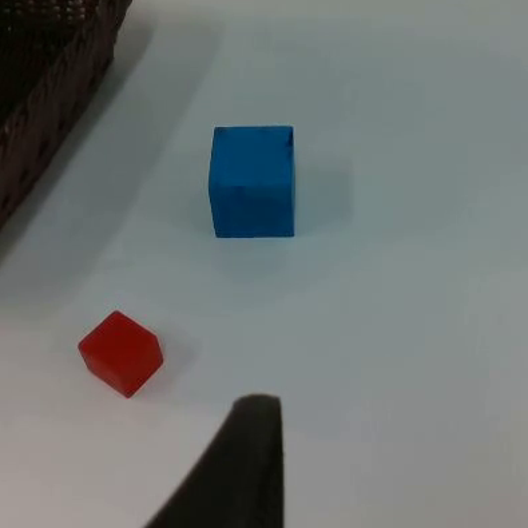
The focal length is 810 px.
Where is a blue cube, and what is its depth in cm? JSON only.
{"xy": [251, 182], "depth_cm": 46.9}
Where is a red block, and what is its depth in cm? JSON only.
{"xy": [119, 353], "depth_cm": 42.5}
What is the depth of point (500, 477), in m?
0.41
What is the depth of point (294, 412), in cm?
43.1
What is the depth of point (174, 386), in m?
0.44
